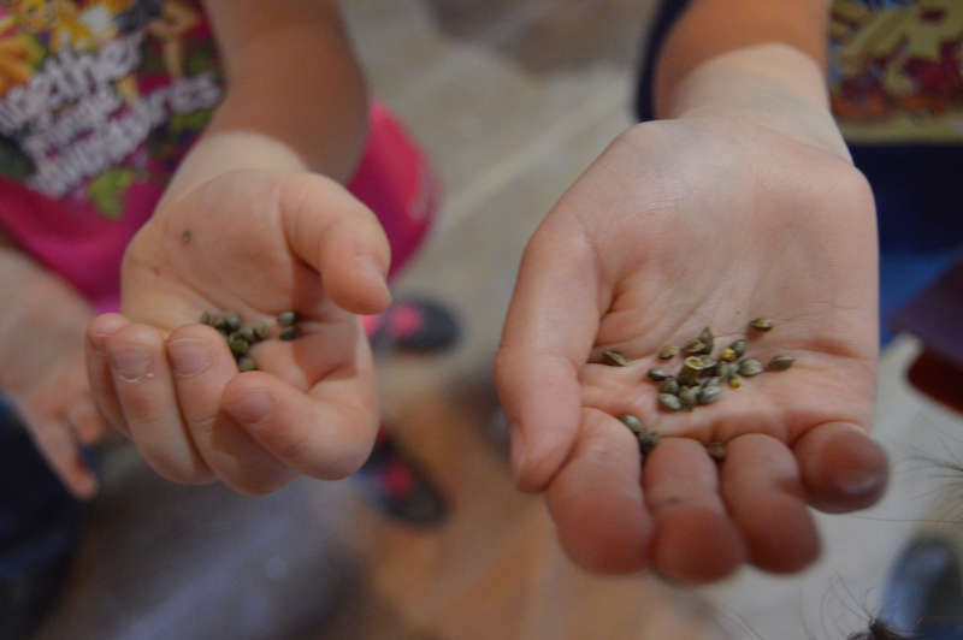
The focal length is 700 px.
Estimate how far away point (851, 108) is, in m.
0.263
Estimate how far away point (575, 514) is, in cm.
15.6
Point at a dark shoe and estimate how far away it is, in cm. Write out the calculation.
Position in the image: (413, 327)
Opposite edges: (365, 329), (458, 326)
Apparent span = sqrt((458 - 365)**2 + (329 - 326)**2) = 93 px
Actual span ~ 6.0 cm
Depth = focal length * actual span / apparent span = 700 * 6.0 / 93 = 45.2 cm
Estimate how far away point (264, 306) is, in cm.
22.6
